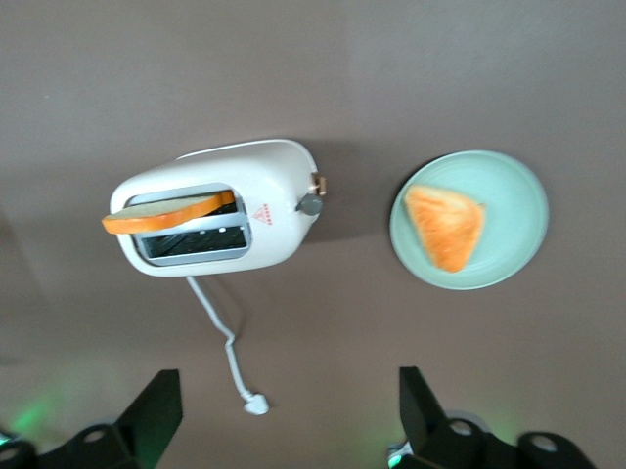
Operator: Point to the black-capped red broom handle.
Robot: I don't see the black-capped red broom handle anywhere in the frame.
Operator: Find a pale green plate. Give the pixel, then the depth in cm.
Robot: <509, 187>, 50 centimeters
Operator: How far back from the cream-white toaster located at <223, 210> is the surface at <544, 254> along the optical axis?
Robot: About 10 centimeters
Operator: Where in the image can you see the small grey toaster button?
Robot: <310, 204>
